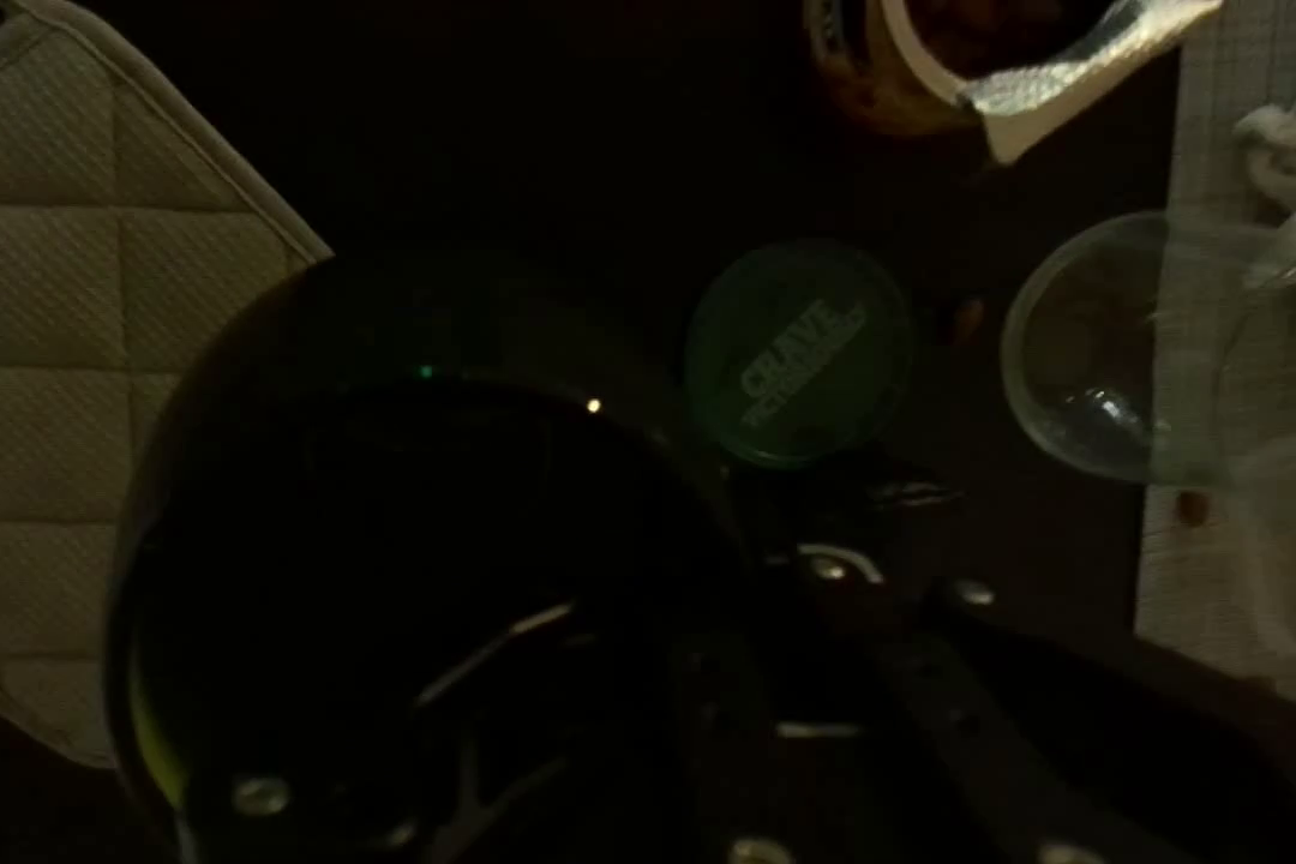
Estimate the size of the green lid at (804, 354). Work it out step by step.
Actual size ~ 9.0 cm
Opposite edges: (683, 354), (915, 354)
Size in pixels = 915 - 683 = 232 px
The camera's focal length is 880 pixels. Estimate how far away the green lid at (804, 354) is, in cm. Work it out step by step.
Distance from the camera = focal length * actual size / size in pixels = 880 * 9.0 / 232 = 34.1 cm
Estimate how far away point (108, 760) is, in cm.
33.1
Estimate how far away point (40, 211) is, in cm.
28.4
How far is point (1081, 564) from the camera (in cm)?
36.7
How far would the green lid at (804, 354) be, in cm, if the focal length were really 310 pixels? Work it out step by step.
Distance from the camera = focal length * actual size / size in pixels = 310 * 9.0 / 232 = 12.0 cm
